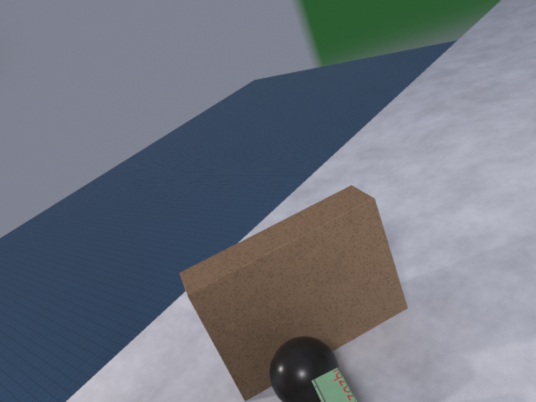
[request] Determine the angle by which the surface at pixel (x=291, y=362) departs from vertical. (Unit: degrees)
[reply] ~65 deg
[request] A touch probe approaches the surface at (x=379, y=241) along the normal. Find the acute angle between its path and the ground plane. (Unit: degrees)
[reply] ~0 deg
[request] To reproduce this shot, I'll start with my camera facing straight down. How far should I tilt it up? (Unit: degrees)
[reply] ~66 deg
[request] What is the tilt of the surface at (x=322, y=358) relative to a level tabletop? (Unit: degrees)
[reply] ~50 deg
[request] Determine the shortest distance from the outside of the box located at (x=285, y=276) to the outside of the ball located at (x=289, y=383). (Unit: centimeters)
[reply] ~0.6 centimetres
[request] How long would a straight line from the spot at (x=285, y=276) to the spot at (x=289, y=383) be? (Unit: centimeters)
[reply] ~8.1 centimetres
